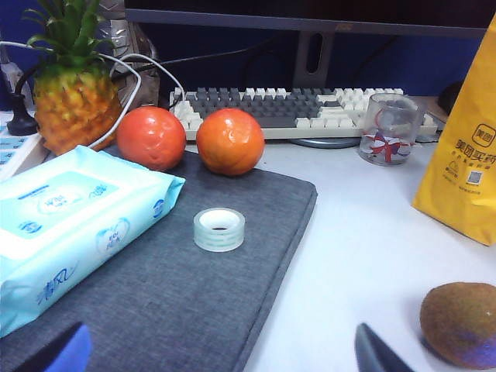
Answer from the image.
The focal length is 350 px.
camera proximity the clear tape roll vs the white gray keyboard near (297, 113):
clear tape roll
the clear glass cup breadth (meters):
0.07
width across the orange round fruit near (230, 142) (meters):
0.08
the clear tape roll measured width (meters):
0.04
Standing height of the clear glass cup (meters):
0.09
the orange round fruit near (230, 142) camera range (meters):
0.38
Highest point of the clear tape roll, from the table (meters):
0.04
